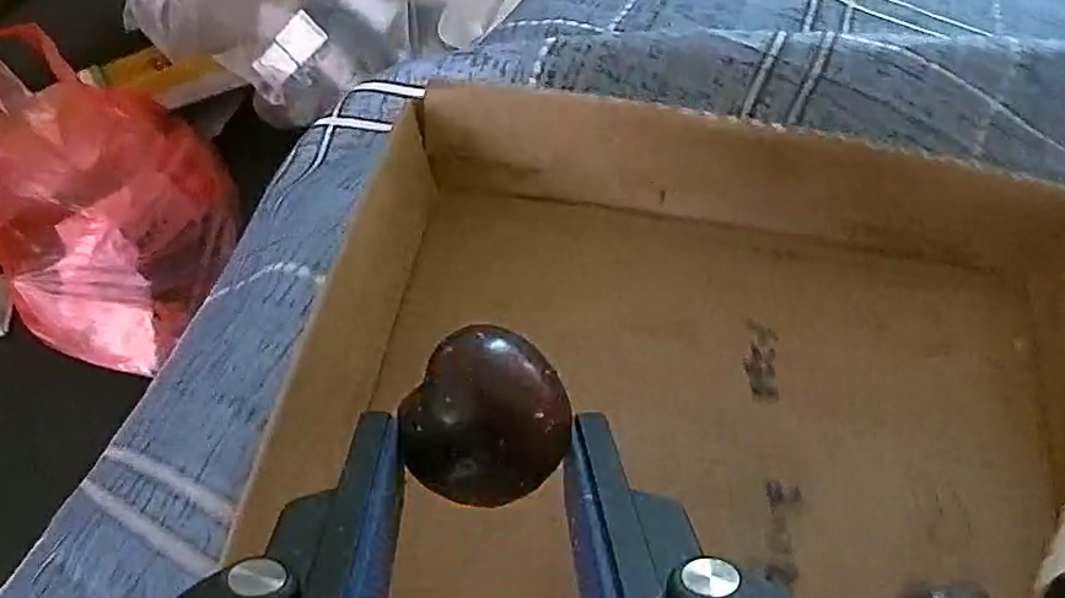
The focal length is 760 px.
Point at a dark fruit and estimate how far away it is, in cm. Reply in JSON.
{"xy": [488, 419], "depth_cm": 10.9}
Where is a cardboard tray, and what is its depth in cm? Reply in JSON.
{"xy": [870, 359], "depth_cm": 18.4}
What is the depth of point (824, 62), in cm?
22.7
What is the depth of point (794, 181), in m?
0.197
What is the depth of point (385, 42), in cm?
65.0
